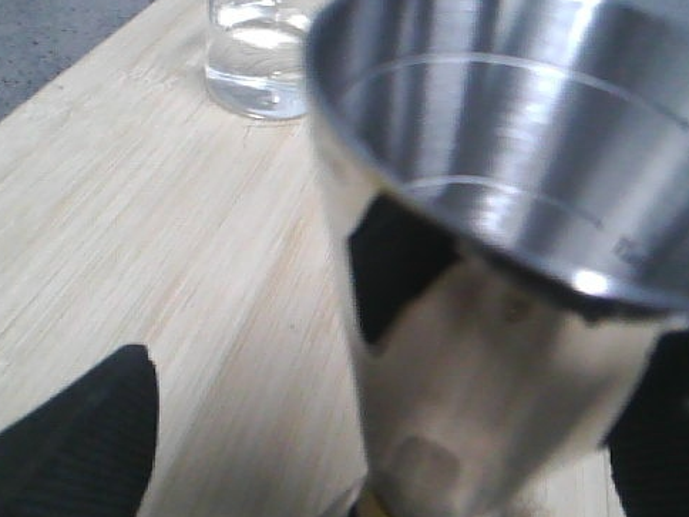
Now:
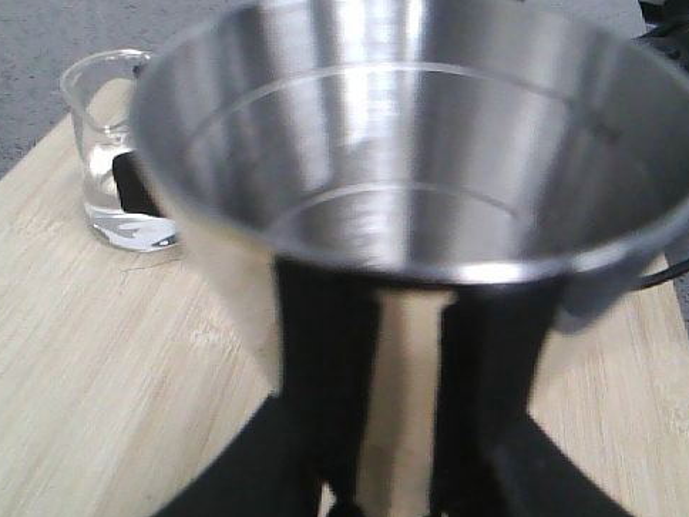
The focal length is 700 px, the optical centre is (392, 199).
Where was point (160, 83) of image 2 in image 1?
moved
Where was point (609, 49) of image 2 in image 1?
moved
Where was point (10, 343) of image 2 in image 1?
[138, 175]
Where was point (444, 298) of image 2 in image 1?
moved
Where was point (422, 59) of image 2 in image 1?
moved
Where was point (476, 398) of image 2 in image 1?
on the gripper
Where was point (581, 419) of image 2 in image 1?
out of view
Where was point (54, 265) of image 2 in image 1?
[175, 113]
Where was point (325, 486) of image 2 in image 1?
on the gripper
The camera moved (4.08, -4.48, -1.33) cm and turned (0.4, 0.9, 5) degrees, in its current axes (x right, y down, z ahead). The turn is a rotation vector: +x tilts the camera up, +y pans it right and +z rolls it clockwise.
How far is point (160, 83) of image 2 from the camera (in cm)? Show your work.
Same point in image 1: it moved, so can't triangulate
Estimated depth ≈ 7.4 cm
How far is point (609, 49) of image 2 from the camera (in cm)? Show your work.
Same point in image 1: it moved, so can't triangulate
Estimated depth ≈ 8.8 cm
